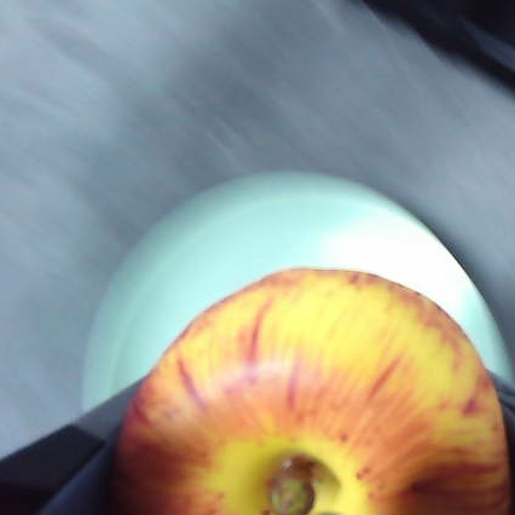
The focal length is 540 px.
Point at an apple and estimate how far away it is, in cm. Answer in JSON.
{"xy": [323, 393], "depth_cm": 8.2}
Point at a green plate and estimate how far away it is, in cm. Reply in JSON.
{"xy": [253, 226], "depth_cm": 30.3}
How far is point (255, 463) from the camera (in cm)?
8.5
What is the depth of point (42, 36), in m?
0.375
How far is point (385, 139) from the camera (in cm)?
31.1
